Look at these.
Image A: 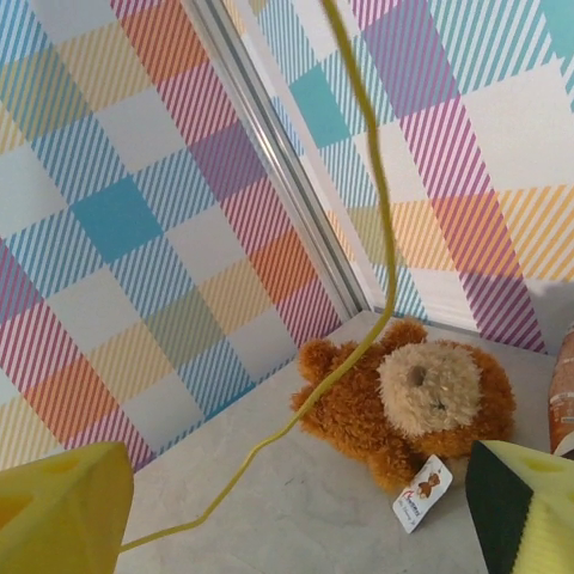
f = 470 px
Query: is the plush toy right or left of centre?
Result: right
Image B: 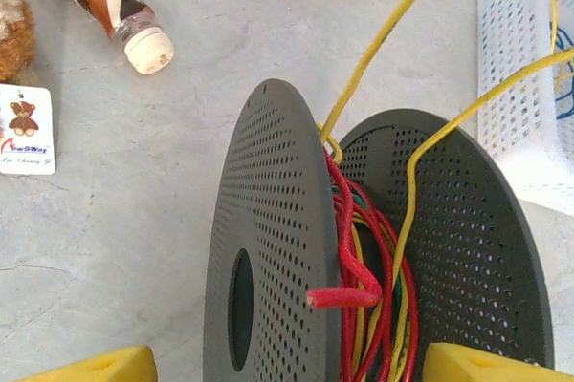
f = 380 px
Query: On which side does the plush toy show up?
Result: left
